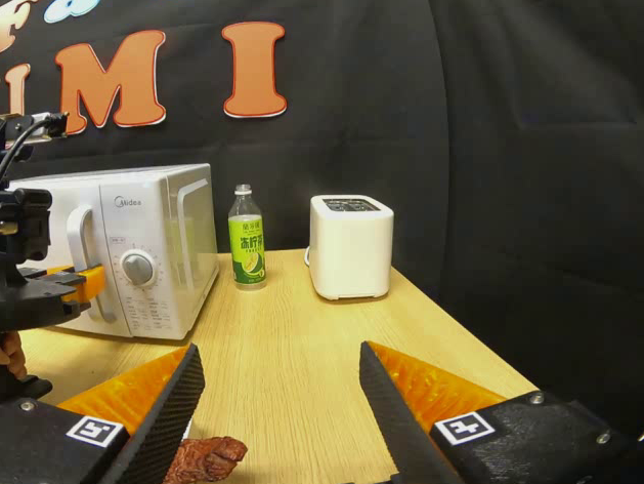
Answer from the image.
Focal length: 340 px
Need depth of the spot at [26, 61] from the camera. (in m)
I'd say 0.486 metres.

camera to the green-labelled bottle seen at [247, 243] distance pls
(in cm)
It's about 55.0 centimetres away.

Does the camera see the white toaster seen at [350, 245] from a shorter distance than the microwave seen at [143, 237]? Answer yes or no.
No

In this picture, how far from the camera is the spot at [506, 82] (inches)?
23.6 inches or so.

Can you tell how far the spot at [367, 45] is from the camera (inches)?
The depth is 26.7 inches.

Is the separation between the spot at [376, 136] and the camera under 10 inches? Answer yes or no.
No

